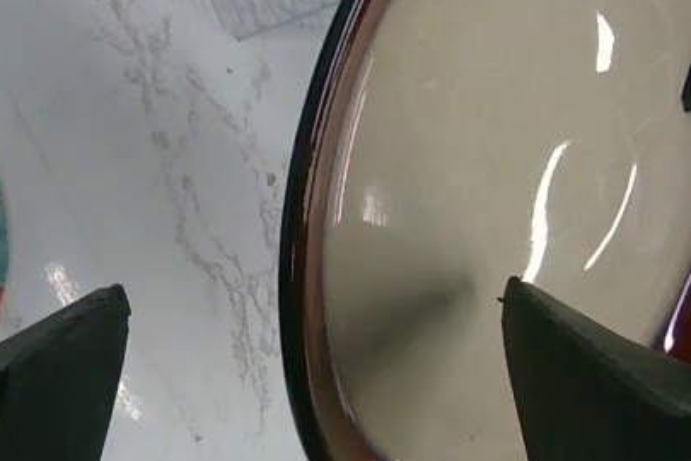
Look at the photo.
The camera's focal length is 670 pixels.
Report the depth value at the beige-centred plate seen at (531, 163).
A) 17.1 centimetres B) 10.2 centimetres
A)
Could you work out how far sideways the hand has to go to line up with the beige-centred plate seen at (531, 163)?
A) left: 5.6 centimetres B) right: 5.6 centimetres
B)
